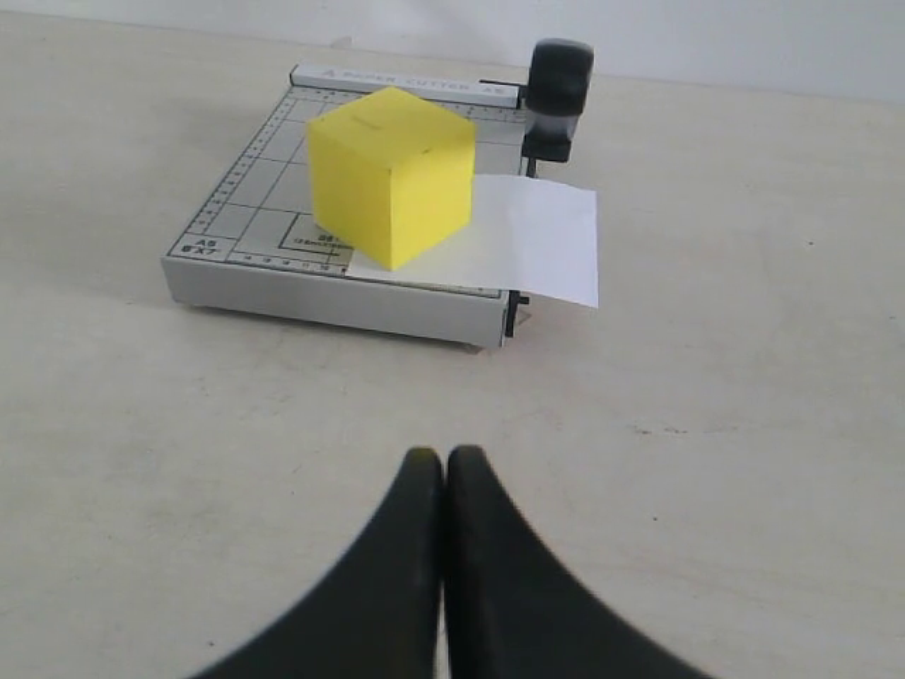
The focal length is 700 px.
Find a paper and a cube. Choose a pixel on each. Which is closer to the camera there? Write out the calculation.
Paper: pixel (529, 236), depth ≈ 38.0 cm
Cube: pixel (390, 156), depth ≈ 32.2 cm
Depths: 32.2 < 38.0
Closer to the camera: cube
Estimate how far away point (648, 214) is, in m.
0.465
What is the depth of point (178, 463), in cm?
31.2
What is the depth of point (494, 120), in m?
0.475
